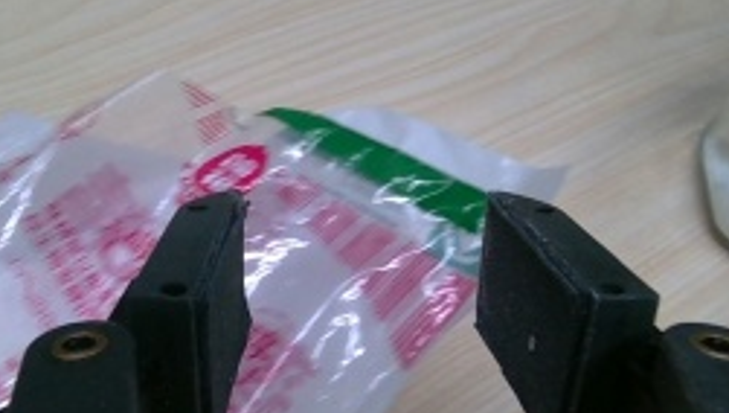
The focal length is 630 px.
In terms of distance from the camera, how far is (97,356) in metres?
0.068

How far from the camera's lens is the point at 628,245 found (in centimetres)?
23.5

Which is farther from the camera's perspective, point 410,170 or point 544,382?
point 410,170

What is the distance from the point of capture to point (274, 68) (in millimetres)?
262

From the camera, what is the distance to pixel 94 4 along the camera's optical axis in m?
0.269

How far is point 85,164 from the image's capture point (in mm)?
160

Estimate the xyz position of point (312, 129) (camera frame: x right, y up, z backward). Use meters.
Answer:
(-0.016, 0.022, -0.187)

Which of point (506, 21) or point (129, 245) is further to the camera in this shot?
point (506, 21)

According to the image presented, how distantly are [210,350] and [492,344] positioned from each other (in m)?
0.051

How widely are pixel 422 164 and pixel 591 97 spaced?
145 millimetres

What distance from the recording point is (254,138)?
18.4 centimetres

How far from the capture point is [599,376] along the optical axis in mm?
81

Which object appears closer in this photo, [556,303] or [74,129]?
[556,303]

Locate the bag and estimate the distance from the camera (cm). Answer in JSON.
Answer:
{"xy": [71, 289], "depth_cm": 14.7}

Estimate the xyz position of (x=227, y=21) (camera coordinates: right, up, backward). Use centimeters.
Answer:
(-6.0, 8.0, -27.7)

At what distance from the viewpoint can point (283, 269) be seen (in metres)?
0.157

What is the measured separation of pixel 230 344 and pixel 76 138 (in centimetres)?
9.7
